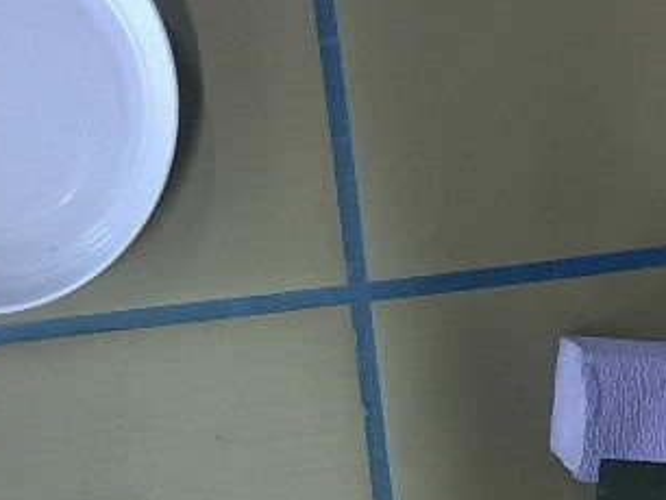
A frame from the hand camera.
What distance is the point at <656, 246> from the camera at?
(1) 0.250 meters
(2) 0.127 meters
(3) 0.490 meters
3
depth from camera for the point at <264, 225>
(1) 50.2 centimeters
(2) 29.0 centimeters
1
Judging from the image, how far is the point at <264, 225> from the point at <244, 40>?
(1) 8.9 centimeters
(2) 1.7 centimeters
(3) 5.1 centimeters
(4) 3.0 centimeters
1
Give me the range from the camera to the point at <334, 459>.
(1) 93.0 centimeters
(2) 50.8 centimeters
2
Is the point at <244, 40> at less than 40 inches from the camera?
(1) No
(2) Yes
2
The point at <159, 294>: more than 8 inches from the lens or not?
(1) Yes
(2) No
1
